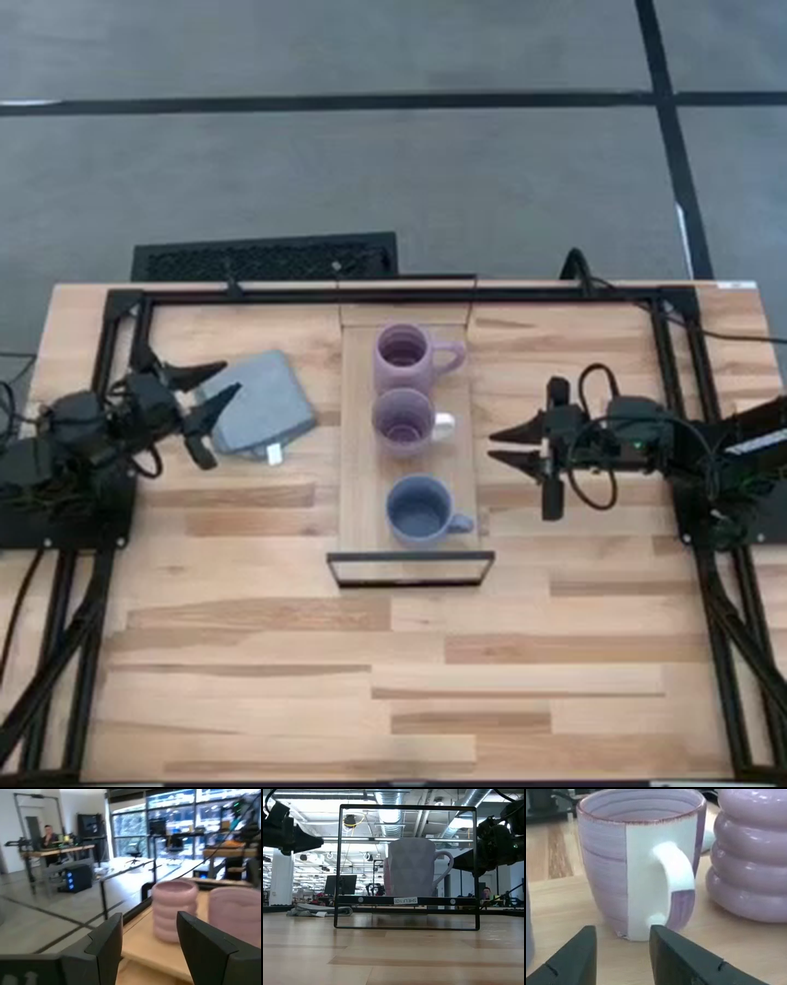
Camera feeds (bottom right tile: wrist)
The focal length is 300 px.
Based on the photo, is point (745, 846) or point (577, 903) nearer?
point (745, 846)

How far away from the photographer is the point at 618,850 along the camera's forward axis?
0.584 ft

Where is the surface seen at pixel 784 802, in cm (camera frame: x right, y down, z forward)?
(7.8, -5.3, 20.5)

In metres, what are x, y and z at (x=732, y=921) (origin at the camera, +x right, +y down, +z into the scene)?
(0.060, 0.028, 0.262)

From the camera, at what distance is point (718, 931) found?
25.1cm

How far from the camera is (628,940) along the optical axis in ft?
0.775

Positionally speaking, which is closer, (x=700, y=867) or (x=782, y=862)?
(x=782, y=862)

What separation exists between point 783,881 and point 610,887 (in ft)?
0.401

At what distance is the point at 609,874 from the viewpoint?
0.629 feet

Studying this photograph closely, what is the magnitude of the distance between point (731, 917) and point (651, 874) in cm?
11.1

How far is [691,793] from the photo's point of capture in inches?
8.32

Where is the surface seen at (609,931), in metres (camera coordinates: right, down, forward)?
(-0.039, 0.037, 0.243)

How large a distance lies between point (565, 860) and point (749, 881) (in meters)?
0.293

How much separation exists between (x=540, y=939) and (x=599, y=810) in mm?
113

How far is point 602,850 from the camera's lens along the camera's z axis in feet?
0.602

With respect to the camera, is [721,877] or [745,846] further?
[721,877]

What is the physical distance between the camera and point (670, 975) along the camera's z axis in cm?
8.6

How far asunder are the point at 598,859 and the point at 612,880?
17 millimetres

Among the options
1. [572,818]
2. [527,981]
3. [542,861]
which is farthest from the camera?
[572,818]

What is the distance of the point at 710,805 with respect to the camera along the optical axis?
665 millimetres

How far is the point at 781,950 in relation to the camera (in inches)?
9.30

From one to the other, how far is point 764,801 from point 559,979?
188 millimetres

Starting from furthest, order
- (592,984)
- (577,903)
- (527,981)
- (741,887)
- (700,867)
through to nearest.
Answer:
(700,867) > (577,903) > (741,887) > (592,984) > (527,981)
